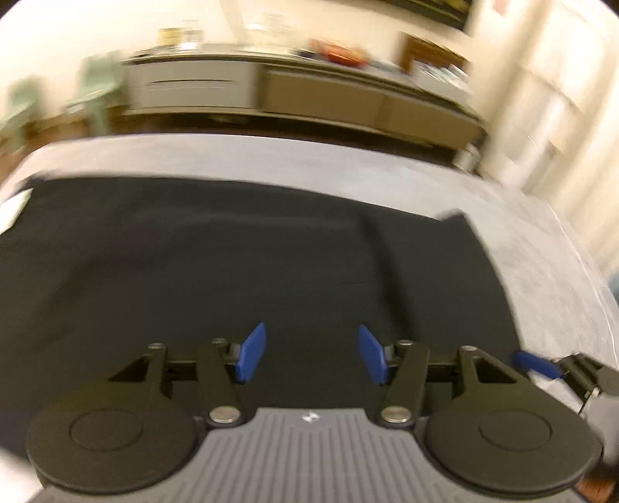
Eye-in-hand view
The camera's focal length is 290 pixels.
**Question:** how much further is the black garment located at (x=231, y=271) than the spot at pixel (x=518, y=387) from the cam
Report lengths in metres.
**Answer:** 0.183 m

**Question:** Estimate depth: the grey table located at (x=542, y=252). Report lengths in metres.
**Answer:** 0.360 m

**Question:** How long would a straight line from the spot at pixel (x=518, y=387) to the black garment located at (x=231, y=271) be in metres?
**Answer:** 0.224 m

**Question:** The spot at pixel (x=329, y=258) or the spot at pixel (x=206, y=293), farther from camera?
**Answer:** the spot at pixel (x=329, y=258)

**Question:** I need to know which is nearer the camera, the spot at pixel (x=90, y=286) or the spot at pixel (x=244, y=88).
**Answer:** the spot at pixel (x=90, y=286)

